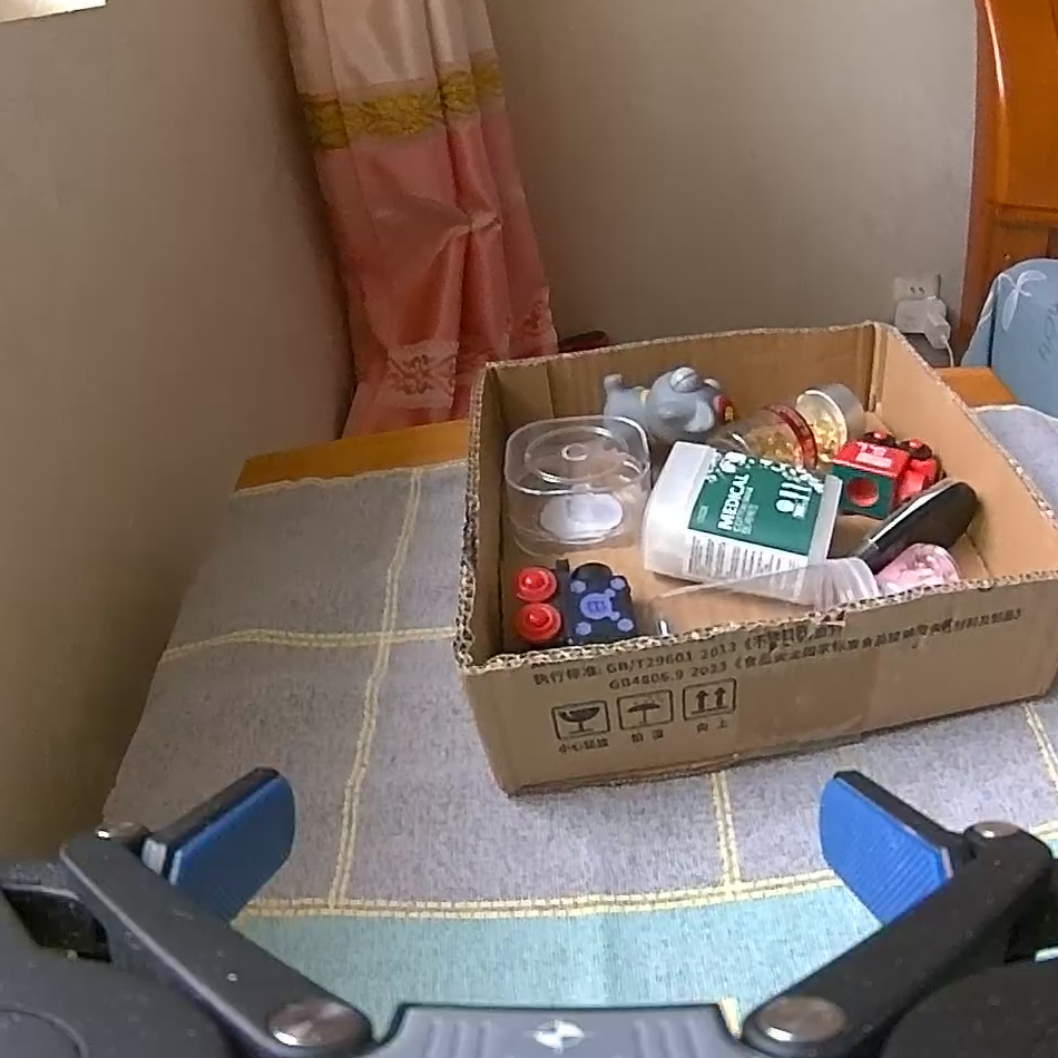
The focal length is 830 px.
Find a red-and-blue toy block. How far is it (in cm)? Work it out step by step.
Position in the image: (569, 604)
Endpoints: (519, 608), (633, 598)
Size in pixels = sqrt((633 - 519)^2 + (608 - 598)^2) = 114 px
Real size ≈ 4.8 cm
Distance = focal length * real size / size in pixels = 830 * 4.8 / 114 = 34.9 cm
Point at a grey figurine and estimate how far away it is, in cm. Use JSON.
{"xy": [672, 399], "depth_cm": 42.2}
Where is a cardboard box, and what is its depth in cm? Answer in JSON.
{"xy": [774, 692], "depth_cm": 30.0}
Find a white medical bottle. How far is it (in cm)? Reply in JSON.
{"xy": [735, 521], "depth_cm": 35.2}
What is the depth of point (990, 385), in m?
0.53
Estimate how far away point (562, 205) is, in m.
1.16
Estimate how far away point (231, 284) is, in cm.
66.6
